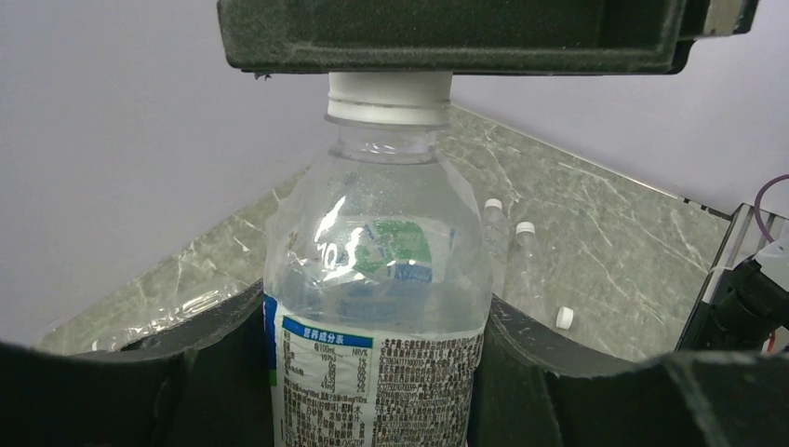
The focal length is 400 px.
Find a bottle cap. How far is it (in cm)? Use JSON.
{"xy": [401, 98], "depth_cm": 8.9}
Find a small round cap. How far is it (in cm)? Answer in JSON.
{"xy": [566, 312], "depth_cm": 56.5}
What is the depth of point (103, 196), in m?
0.572
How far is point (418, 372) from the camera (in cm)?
8.8
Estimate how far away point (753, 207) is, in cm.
72.7
